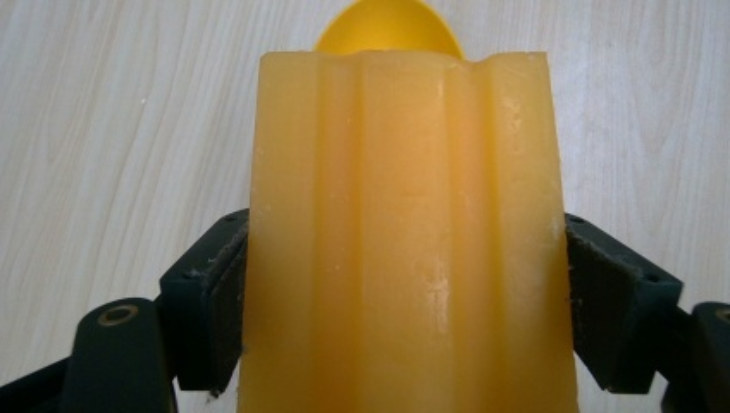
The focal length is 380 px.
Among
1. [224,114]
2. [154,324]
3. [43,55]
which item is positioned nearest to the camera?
[154,324]

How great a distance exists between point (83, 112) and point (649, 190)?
1.107 feet

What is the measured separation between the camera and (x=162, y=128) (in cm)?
23.0

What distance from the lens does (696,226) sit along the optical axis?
7.48 inches

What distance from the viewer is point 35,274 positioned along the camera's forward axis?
22.3cm

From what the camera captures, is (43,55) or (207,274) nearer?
(207,274)

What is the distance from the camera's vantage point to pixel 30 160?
0.775 feet

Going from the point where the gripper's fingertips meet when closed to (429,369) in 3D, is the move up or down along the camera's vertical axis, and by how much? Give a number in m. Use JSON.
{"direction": "down", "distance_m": 0.024}

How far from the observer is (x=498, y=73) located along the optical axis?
82 millimetres

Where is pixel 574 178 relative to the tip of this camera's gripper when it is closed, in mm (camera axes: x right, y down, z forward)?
(103, -23, 86)

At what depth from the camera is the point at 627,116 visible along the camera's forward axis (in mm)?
202

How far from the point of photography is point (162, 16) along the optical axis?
0.797 feet

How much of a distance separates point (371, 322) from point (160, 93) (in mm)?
227

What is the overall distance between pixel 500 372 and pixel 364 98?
0.203ft

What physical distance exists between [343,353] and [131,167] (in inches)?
8.47

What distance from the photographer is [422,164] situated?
0.08 metres

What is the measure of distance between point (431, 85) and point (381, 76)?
11 millimetres

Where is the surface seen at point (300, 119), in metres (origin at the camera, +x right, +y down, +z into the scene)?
(-0.014, -0.019, 0.080)

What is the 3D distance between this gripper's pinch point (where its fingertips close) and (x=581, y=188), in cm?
13.7

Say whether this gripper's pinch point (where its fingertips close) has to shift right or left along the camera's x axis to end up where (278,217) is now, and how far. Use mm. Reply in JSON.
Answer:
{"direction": "left", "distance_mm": 28}

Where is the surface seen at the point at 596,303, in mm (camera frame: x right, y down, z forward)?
(45, 19, 73)

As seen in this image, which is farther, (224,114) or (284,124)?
(224,114)

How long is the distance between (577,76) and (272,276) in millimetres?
211

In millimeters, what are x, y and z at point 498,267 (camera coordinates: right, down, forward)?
(27, 12, 76)

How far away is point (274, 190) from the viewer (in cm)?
7.8

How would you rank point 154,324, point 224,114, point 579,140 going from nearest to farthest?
1. point 154,324
2. point 579,140
3. point 224,114
